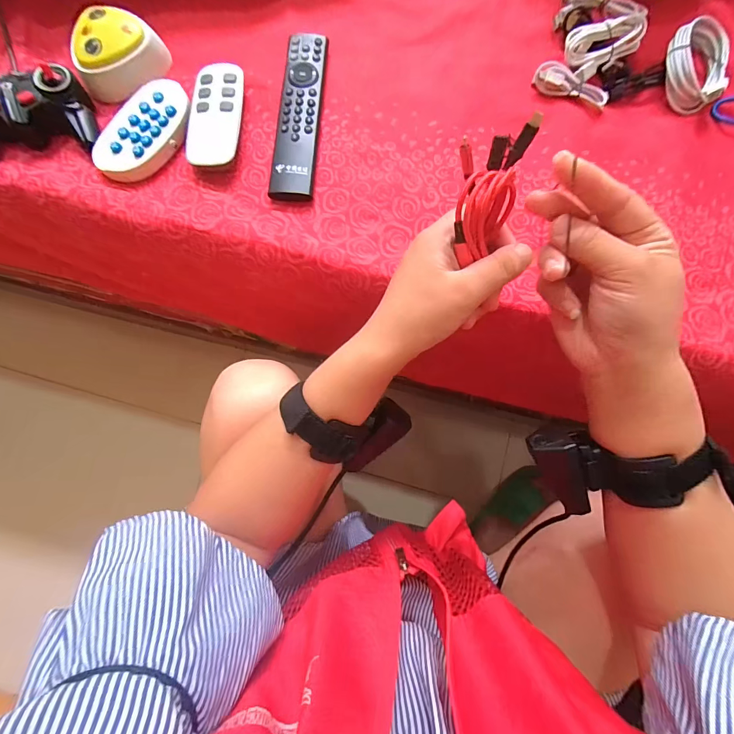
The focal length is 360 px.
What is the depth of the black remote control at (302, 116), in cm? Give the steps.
Edges: (306, 33), (290, 201)
Actual size across the view: about 16.6 cm
Size in the image = sqrt((306 - 290)^2 + (201 - 33)^2) = 169 px
Distance from the camera = focal length * actual size / size in the image = 360 * 16.6 / 169 = 35.4 cm
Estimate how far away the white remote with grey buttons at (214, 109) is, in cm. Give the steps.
Edges: (222, 62), (209, 167)
Actual size across the view: about 10.4 cm
Size in the image = sqrt((222 - 209)^2 + (167 - 62)^2) = 106 px
Distance from the camera = focal length * actual size / size in the image = 360 * 10.4 / 106 = 35.3 cm
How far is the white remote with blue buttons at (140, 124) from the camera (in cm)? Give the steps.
Edges: (181, 86), (105, 177)
Actual size across the view: about 11.6 cm
Size in the image = sqrt((181 - 105)^2 + (177 - 86)^2) = 119 px
Distance from the camera = focal length * actual size / size in the image = 360 * 11.6 / 119 = 35.1 cm
